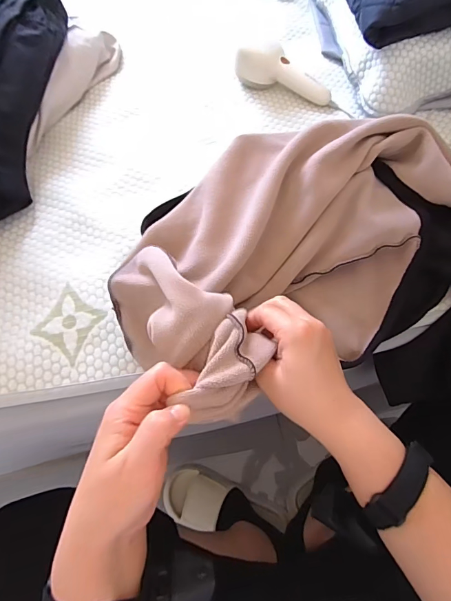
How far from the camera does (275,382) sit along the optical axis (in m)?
0.314

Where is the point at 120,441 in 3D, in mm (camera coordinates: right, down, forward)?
(-66, 93, 269)

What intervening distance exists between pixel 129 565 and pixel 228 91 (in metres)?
0.637

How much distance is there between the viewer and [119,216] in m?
0.536

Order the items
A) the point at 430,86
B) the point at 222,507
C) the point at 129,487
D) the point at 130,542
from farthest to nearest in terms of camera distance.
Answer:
the point at 222,507
the point at 430,86
the point at 130,542
the point at 129,487

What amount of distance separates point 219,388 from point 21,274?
0.347 m

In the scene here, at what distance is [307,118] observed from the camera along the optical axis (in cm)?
58.7

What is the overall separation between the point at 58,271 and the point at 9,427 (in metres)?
0.889

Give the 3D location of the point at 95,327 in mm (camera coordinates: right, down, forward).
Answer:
(-145, 31, 476)

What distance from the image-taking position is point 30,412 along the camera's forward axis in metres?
1.239

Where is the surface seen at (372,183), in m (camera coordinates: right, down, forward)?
(0.174, -0.137, 0.428)

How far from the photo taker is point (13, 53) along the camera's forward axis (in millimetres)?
584

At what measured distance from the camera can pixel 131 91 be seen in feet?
2.172

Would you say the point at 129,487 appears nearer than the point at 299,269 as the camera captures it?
Yes

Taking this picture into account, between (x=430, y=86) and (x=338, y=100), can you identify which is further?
(x=338, y=100)

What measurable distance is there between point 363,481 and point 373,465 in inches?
0.70

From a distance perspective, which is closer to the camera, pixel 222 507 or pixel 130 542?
pixel 130 542

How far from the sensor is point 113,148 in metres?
0.605

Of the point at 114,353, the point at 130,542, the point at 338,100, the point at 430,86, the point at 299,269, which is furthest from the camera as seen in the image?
the point at 338,100

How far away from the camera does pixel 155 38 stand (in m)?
0.714

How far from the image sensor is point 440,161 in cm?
41.7

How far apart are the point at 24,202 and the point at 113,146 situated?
0.489 feet

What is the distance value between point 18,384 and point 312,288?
0.344 meters
